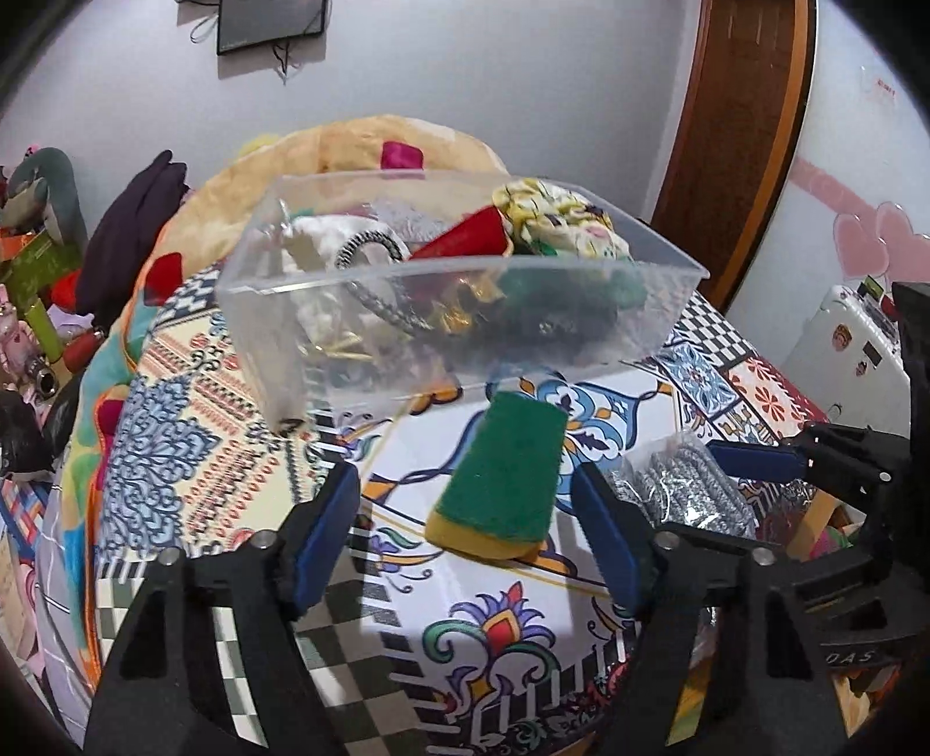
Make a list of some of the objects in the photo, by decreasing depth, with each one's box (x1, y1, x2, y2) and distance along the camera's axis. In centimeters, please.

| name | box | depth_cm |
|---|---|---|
| red object | [380, 141, 424, 170] | 55.9 |
| red object | [410, 206, 509, 260] | 18.3 |
| yellow floral cloth | [492, 179, 630, 259] | 16.2 |
| black and white cord | [334, 230, 433, 336] | 13.9 |
| clear plastic bin | [217, 171, 707, 429] | 13.6 |
| green and yellow sponge | [425, 393, 568, 560] | 10.8 |

